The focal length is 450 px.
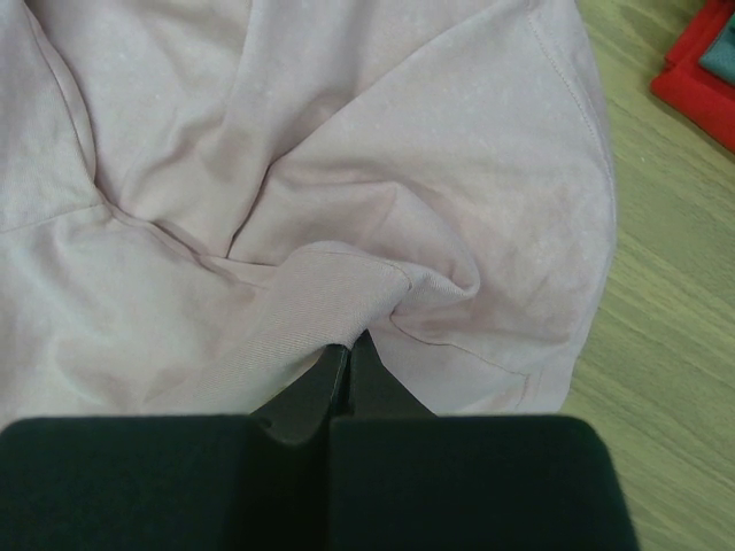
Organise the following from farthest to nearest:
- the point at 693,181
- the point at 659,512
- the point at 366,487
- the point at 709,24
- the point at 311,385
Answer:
the point at 659,512, the point at 693,181, the point at 709,24, the point at 311,385, the point at 366,487

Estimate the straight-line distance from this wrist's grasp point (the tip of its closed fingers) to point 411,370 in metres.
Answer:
0.05

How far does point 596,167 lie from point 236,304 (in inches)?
7.03

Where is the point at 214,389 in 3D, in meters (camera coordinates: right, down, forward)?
(-0.056, 0.040, 0.160)

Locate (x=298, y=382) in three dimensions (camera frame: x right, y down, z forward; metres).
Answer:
(-0.016, 0.023, 0.098)

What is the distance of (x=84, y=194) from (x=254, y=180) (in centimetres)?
8.1

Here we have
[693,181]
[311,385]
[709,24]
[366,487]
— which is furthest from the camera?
[693,181]

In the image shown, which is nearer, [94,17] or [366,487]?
[366,487]

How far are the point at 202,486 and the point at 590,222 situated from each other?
0.20 meters

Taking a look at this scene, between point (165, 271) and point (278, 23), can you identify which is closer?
point (278, 23)

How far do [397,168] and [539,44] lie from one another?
0.08 m

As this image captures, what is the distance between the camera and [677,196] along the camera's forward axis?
8.85 inches

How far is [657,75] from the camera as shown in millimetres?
214

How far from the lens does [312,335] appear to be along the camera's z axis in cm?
13.8

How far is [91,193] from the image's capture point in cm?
21.2

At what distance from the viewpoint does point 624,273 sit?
23.2 cm

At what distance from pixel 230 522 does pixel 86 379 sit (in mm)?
237

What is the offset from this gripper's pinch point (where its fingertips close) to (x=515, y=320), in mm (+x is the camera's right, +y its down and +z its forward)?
(70, -1, 50)

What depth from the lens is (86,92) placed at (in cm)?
21.2

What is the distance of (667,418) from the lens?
248 mm

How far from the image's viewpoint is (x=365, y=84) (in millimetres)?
208

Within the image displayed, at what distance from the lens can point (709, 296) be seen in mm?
235

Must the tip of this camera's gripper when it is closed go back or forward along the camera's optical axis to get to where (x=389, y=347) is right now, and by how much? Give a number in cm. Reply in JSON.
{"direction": "forward", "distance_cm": 4.2}

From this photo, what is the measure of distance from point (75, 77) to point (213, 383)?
164 mm

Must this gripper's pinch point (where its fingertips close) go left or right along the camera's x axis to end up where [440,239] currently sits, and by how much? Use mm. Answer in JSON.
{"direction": "right", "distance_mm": 36}

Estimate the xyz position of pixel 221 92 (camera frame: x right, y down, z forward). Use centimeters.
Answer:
(-7.1, -8.7, 21.1)

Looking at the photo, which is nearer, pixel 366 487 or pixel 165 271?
pixel 366 487
